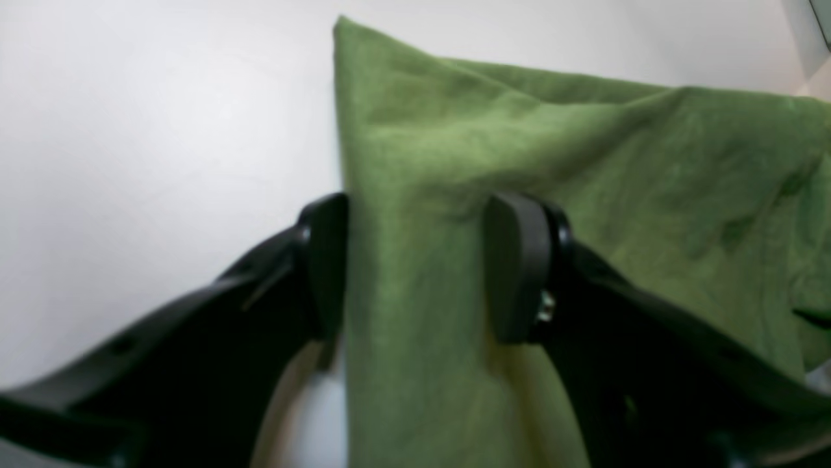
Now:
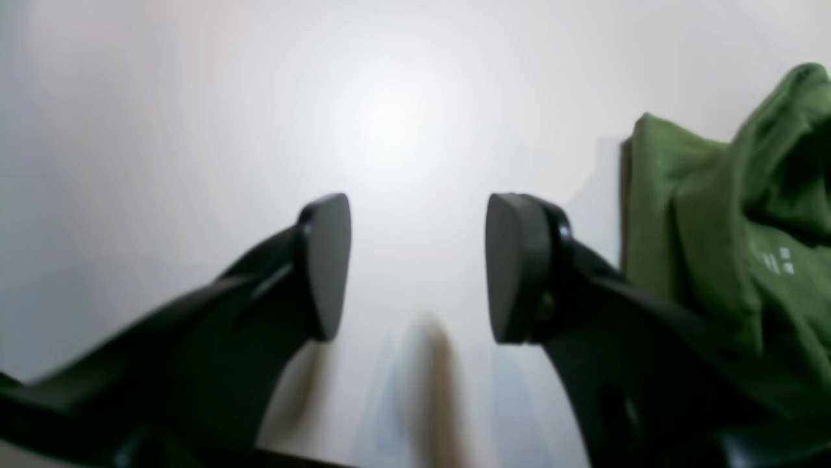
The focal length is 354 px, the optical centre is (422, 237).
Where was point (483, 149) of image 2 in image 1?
out of view
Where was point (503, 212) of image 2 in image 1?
on the gripper
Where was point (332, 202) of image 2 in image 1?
on the gripper
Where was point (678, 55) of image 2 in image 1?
out of view
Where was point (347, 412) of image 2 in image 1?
out of view
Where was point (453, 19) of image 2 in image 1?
out of view
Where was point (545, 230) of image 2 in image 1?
on the gripper
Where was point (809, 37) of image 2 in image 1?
out of view
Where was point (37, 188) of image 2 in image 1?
out of view
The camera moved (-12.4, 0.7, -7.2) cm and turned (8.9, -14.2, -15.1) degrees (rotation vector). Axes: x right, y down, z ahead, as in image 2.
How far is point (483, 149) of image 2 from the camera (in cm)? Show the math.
Same point in image 1: out of view, so can't triangulate
Depth ≈ 19.3 cm
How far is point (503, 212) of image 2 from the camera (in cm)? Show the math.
Same point in image 1: it moves with the camera, so can't triangulate
Depth ≈ 9.6 cm
